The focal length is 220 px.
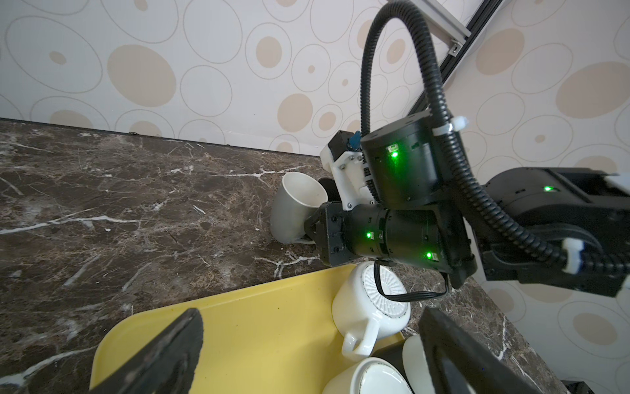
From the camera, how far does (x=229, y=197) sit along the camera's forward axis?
0.43 meters

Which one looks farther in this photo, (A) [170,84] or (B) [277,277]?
(A) [170,84]

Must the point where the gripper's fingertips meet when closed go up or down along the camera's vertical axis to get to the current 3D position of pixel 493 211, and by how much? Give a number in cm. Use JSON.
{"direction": "up", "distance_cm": 4.2}

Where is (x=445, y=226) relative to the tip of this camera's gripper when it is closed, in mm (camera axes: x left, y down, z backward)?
(-103, -30, -75)

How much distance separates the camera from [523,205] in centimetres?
14.3

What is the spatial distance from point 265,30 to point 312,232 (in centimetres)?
40.4

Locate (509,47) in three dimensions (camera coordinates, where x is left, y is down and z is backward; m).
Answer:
(-0.519, -0.371, -0.579)

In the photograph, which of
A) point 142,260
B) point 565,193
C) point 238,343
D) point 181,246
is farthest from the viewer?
point 181,246

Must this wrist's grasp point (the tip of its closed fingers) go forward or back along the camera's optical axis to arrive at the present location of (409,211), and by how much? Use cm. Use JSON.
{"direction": "forward", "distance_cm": 10.0}

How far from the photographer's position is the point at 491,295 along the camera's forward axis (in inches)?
24.13

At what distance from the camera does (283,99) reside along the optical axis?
568 mm

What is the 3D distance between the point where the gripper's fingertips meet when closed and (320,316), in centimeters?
27.1

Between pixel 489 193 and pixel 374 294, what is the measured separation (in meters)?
0.18

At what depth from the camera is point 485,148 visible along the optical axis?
0.63 m

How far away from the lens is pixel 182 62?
43.2 cm

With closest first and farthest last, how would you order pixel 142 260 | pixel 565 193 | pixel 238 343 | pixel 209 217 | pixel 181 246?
1. pixel 565 193
2. pixel 238 343
3. pixel 142 260
4. pixel 181 246
5. pixel 209 217

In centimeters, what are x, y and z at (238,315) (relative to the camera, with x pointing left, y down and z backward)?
(9.8, 14.6, -29.2)

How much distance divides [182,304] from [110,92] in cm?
40.9

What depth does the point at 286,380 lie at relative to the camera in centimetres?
26.6

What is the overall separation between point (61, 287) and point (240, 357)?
0.688 ft

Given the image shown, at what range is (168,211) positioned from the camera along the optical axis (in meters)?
0.36

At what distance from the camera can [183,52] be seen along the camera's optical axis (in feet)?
1.39

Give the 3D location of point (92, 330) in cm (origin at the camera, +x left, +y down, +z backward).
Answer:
(23.0, 12.9, -22.9)

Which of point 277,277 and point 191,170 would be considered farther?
point 191,170

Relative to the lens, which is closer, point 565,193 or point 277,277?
point 565,193

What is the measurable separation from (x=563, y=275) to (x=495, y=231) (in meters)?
0.04

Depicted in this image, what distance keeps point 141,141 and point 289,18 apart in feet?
1.25
